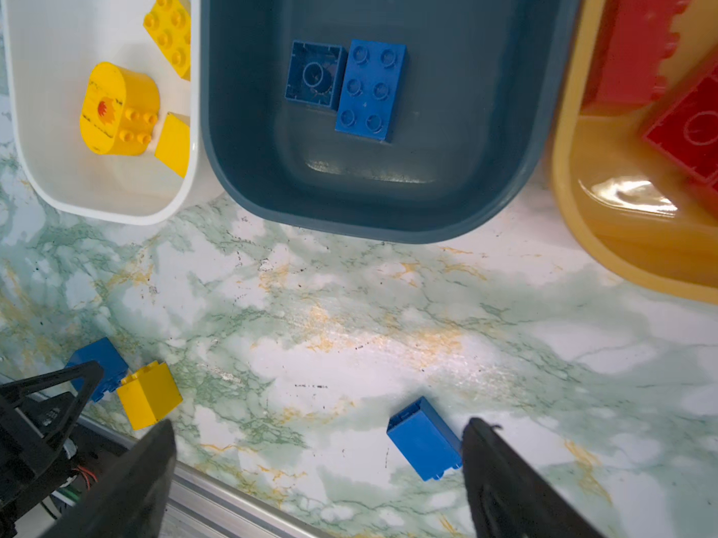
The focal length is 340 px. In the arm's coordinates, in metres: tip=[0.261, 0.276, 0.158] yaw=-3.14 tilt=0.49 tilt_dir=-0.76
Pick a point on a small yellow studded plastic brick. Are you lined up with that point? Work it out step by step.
Small yellow studded plastic brick: pixel (169, 17)
Going straight down, the gripper lands at: (390, 294)
Offset right in the picture ≈ -0.152 m
Offset up in the picture ≈ 0.177 m
Picture right, in the arm's axes = (cos(yaw), sin(yaw)) = (cos(-3.14), sin(-3.14)) = (-1.000, -0.002)
Picture up, in the arm's axes = (-sin(yaw), cos(yaw)) = (0.002, -1.000)
Move = offset right × picture right + offset up × picture up = -0.152 × (-1.000, -0.002) + 0.177 × (0.002, -1.000) = (0.152, -0.177) m
Target = tip + move = (0.261, 0.276) + (0.152, -0.177) = (0.413, 0.099) m
Length of the move = √(0.152² + (-0.177)²) = 0.233 m
Lined up (within 0.02 m)? 0.233 ≥ 0.02, so no
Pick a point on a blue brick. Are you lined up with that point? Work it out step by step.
Blue brick: pixel (420, 433)
Going straight down, the gripper lands at: (390, 294)
Offset right in the picture ≈ 0.023 m
Offset up in the picture ≈ -0.081 m
Picture right, in the arm's axes = (cos(yaw), sin(yaw)) = (cos(-3.14), sin(-3.14)) = (-1.000, -0.002)
Picture up, in the arm's axes = (-sin(yaw), cos(yaw)) = (0.002, -1.000)
Move = offset right × picture right + offset up × picture up = 0.023 × (-1.000, -0.002) + (-0.081) × (0.002, -1.000) = (-0.023, 0.081) m
Target = tip + move = (0.261, 0.276) + (-0.023, 0.081) = (0.238, 0.357) m
Length of the move = √((-0.023)² + 0.081²) = 0.084 m
Lined up (within 0.02 m)? 0.084 ≥ 0.02, so no
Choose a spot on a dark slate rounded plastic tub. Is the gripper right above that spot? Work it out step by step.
Dark slate rounded plastic tub: pixel (478, 6)
Going straight down, the gripper lands at: (390, 294)
Offset right in the picture ≈ 0.043 m
Offset up in the picture ≈ 0.158 m
Picture right, in the arm's axes = (cos(yaw), sin(yaw)) = (cos(-3.14), sin(-3.14)) = (-1.000, -0.002)
Picture up, in the arm's axes = (-sin(yaw), cos(yaw)) = (0.002, -1.000)
Move = offset right × picture right + offset up × picture up = 0.043 × (-1.000, -0.002) + 0.158 × (0.002, -1.000) = (-0.043, -0.158) m
Target = tip + move = (0.261, 0.276) + (-0.043, -0.158) = (0.218, 0.118) m
Length of the move = √((-0.043)² + (-0.158)²) = 0.164 m
Lined up (within 0.02 m)? 0.164 ≥ 0.02, so no
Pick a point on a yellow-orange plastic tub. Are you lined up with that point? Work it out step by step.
Yellow-orange plastic tub: pixel (637, 223)
Going straight down, the gripper lands at: (390, 294)
Offset right in the picture ≈ 0.124 m
Offset up in the picture ≈ 0.050 m
Picture right, in the arm's axes = (cos(yaw), sin(yaw)) = (cos(-3.14), sin(-3.14)) = (-1.000, -0.002)
Picture up, in the arm's axes = (-sin(yaw), cos(yaw)) = (0.002, -1.000)
Move = offset right × picture right + offset up × picture up = 0.124 × (-1.000, -0.002) + 0.050 × (0.002, -1.000) = (-0.124, -0.050) m
Target = tip + move = (0.261, 0.276) + (-0.124, -0.050) = (0.137, 0.226) m
Length of the move = √((-0.124)² + (-0.050)²) = 0.134 m
Lined up (within 0.02 m)? 0.134 ≥ 0.02, so no
